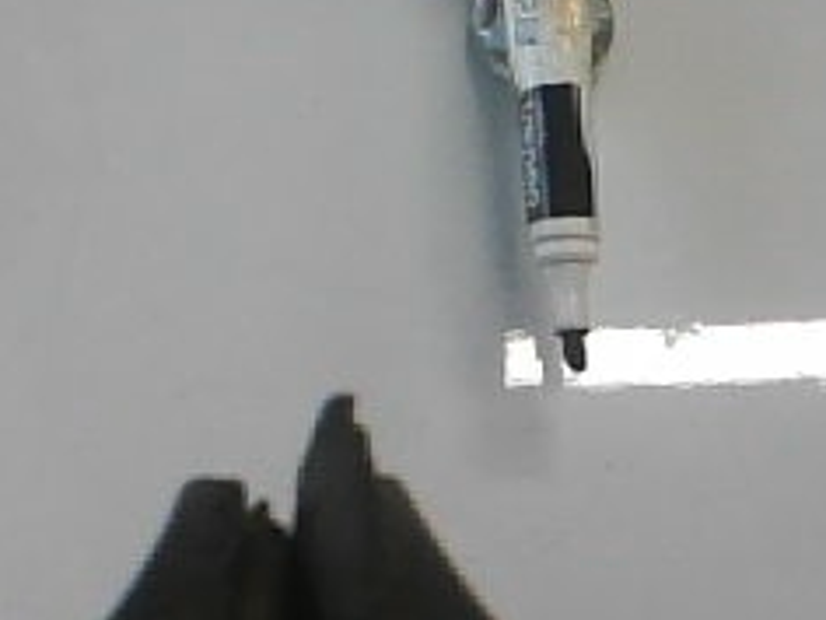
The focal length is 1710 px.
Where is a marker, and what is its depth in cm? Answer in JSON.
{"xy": [544, 5], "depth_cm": 35.6}
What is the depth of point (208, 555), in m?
0.111
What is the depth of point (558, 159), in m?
0.347
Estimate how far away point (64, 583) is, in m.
0.364
